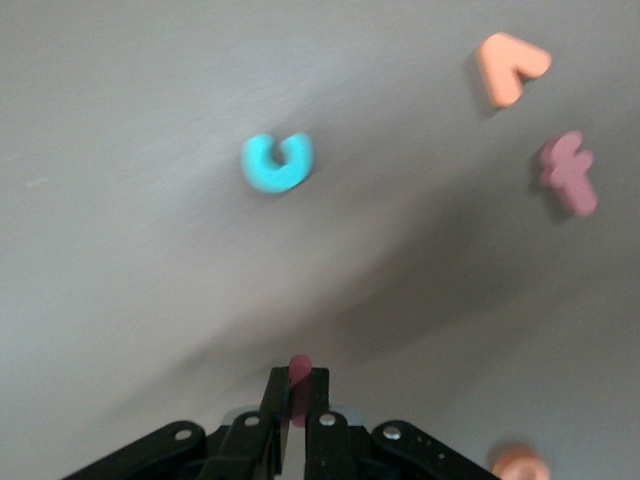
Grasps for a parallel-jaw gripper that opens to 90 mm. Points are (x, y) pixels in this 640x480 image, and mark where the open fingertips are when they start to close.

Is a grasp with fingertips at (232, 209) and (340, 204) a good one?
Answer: No

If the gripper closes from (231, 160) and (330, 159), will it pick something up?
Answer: Yes

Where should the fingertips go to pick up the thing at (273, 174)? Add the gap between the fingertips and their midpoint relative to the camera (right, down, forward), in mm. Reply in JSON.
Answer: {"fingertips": [[224, 164], [338, 163]], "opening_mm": 46, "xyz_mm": [-17, -33, 157]}

